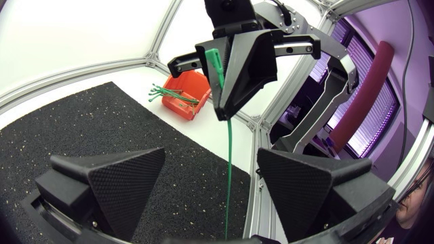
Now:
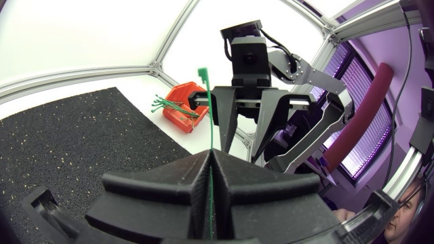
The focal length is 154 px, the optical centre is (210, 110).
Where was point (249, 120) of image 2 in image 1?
[253, 103]
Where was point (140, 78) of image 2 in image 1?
[137, 71]
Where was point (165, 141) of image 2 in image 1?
[166, 130]
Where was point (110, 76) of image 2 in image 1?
[106, 72]
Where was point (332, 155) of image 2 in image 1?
[338, 135]
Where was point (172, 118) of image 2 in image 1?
[172, 106]
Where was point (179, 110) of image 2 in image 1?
[178, 98]
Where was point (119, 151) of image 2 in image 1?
[118, 145]
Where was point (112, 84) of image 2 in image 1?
[109, 79]
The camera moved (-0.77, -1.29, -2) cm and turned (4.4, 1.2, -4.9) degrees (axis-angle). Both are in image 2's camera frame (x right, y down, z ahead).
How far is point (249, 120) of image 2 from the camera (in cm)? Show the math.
Match in image 1: (253, 103)
Lens distortion: small
Without the rotation = (253, 103) rotated by (-4.4, -1.2, 4.9) degrees = (249, 118)
Parallax in y = 118 − 120 = -2 px, too small to triangulate
Depth by eye ≈ 79.7 cm
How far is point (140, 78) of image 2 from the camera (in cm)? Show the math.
Match in image 1: (137, 71)
Lens distortion: too large to triangulate
Depth by eye ≈ 71.6 cm
